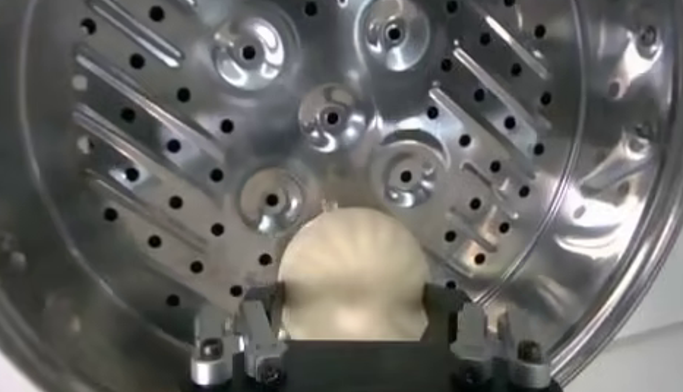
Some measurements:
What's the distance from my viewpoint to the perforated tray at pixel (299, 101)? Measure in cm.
23.7cm
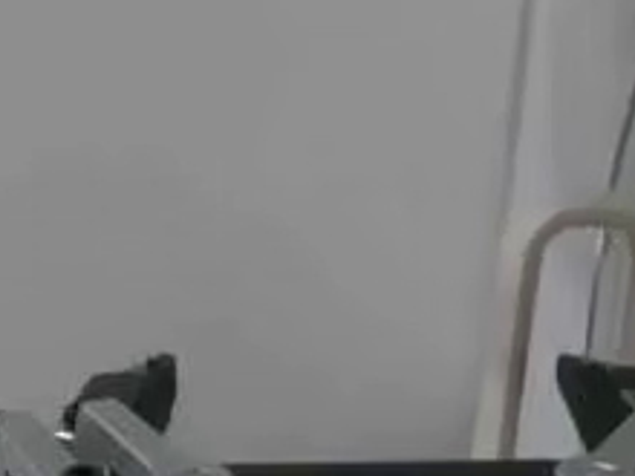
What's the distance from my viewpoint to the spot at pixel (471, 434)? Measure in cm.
64.2cm
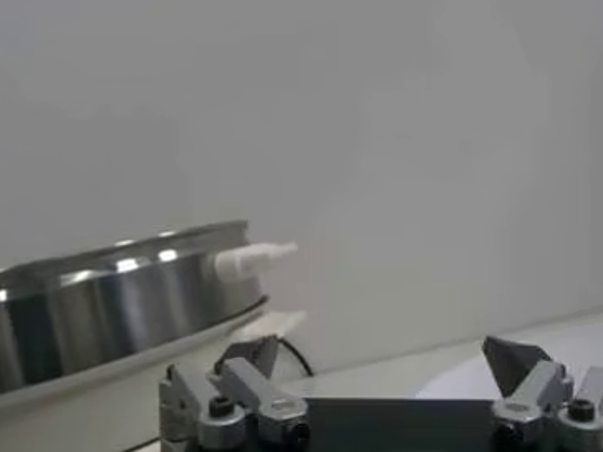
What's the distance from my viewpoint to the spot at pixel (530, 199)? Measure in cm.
70.1cm
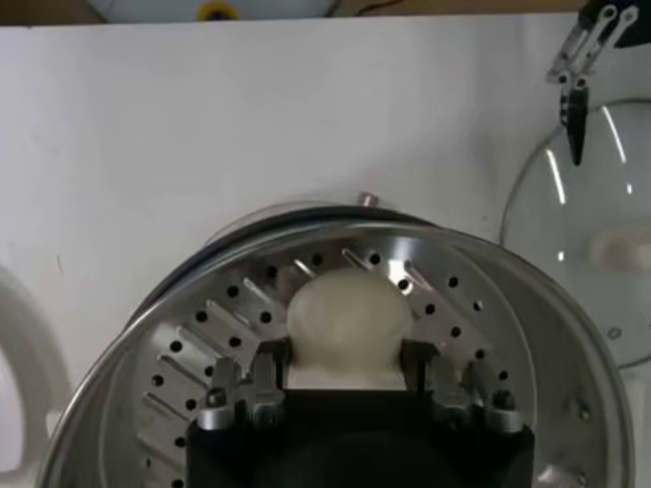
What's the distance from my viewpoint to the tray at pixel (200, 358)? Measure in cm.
25.6cm
